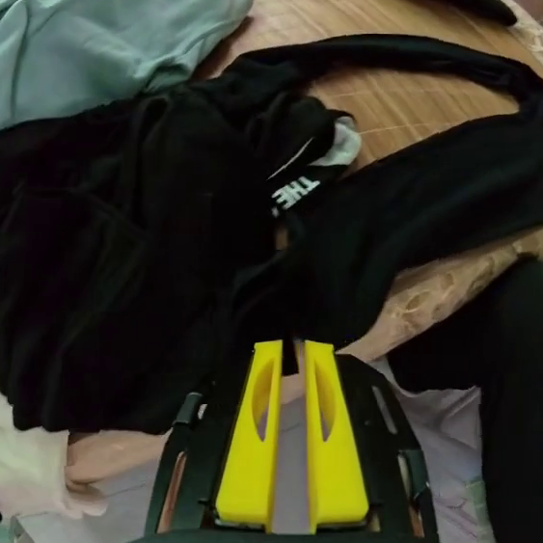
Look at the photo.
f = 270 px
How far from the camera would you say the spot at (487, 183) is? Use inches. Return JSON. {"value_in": 11.4}
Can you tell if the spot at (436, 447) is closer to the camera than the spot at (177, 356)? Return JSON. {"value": false}
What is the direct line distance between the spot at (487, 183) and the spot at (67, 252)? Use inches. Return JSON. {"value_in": 18.4}
